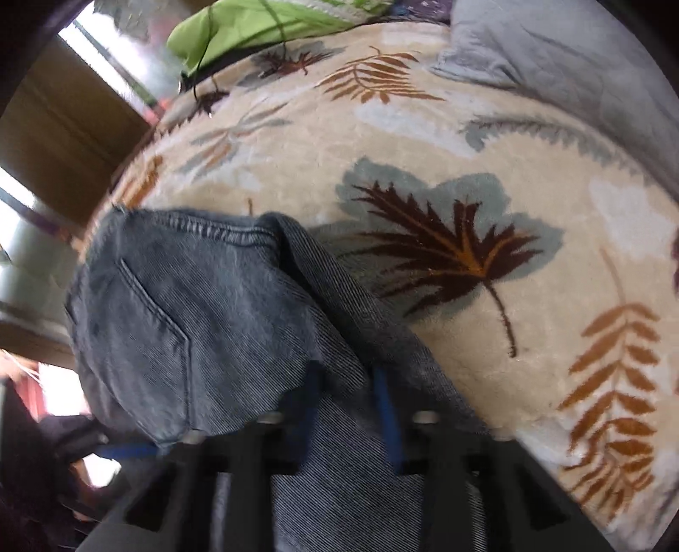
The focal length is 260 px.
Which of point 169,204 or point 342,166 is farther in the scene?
point 169,204

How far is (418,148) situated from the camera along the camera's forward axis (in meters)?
0.167

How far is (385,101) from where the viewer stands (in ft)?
0.635

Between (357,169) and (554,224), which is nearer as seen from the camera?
(554,224)

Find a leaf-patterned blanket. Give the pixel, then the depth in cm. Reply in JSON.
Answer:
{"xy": [467, 178], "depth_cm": 15.0}

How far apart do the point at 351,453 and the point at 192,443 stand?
7.3cm

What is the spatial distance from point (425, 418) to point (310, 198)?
6.07 inches

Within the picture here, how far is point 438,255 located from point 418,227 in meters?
0.022

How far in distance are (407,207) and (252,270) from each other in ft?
0.327

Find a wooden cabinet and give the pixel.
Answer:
(64, 128)

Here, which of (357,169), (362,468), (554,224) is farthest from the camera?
(357,169)

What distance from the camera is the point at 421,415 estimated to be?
0.255 ft

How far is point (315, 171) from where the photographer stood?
180 millimetres

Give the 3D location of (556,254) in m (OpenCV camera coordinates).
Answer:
(0.130, -0.027, 0.120)

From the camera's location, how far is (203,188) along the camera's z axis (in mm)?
199

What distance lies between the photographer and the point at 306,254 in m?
0.121

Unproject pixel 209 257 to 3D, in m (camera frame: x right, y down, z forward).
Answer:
(-0.083, -0.026, 0.144)

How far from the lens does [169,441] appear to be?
13.0 cm

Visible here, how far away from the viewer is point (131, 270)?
142 mm
